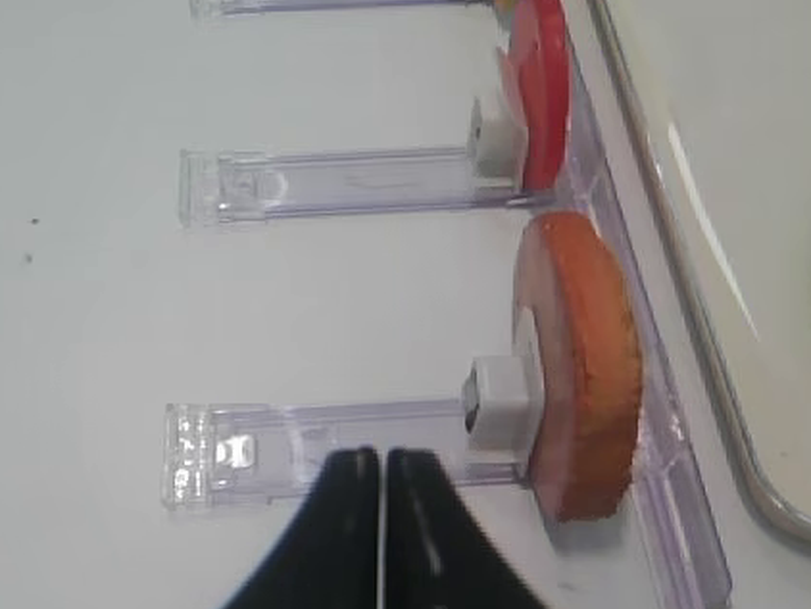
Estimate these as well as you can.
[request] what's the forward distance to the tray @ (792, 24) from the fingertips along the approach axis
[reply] approximately 14.9 in
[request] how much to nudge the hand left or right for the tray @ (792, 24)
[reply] 8.3 in right
